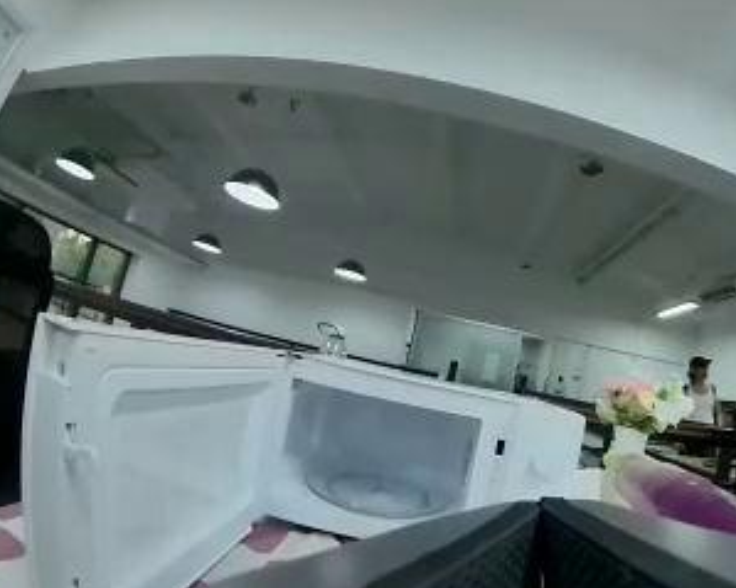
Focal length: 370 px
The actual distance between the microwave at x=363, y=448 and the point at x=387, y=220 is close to 3.75 m.
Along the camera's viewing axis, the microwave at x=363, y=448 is 0.77 m out.
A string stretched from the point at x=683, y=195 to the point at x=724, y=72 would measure 1.34 m.
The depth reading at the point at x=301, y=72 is 1.67 m.
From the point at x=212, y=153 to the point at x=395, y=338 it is 2.85 m.
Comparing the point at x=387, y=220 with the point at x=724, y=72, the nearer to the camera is the point at x=724, y=72.
